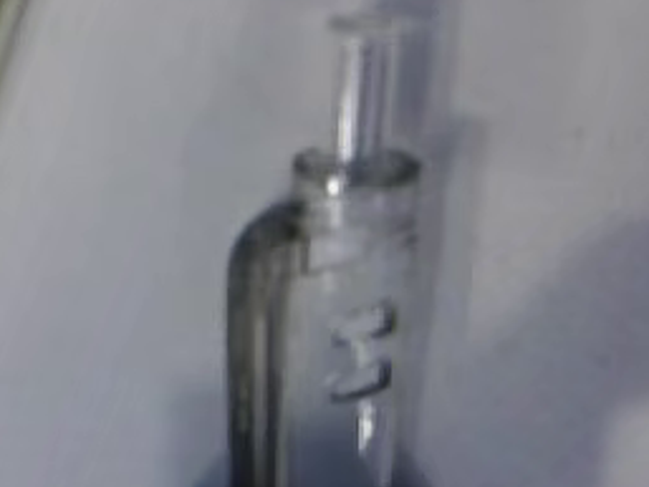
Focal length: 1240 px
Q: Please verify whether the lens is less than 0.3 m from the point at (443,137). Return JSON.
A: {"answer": true}
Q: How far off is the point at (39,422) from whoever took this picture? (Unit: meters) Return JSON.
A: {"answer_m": 0.12}
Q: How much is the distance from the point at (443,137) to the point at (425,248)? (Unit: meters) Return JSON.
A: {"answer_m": 0.01}
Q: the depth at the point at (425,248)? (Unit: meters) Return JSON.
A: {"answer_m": 0.11}
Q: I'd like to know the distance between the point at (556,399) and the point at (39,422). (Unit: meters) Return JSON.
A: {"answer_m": 0.05}
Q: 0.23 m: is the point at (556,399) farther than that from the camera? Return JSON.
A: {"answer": false}
